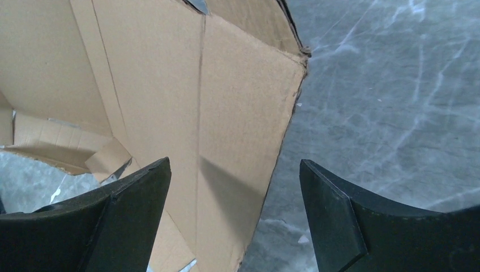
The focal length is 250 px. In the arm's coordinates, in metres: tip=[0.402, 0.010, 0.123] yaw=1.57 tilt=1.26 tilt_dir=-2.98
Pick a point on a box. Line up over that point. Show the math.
Box: at (99, 76)
Where the gripper would land: (234, 165)
Error right in the image: about -0.203 m
Error up in the image: about 0.136 m
Image right, in the arm's axes = (cos(yaw), sin(yaw)) = (cos(1.57), sin(1.57)) = (0.001, 1.000)
Image up, in the arm's axes = (-sin(yaw), cos(yaw)) = (-1.000, 0.001)
Move = error right * image right + error up * image up = -0.203 * (0.001, 1.000) + 0.136 * (-1.000, 0.001) = (-0.136, -0.203) m
New position = tip + move = (0.402, 0.010) + (-0.136, -0.203) = (0.266, -0.193) m
Distance to move = sqrt((-0.136)^2 + (-0.203)^2) = 0.244 m
Lined up already (within 0.02 m)? 0.244 >= 0.02, so no
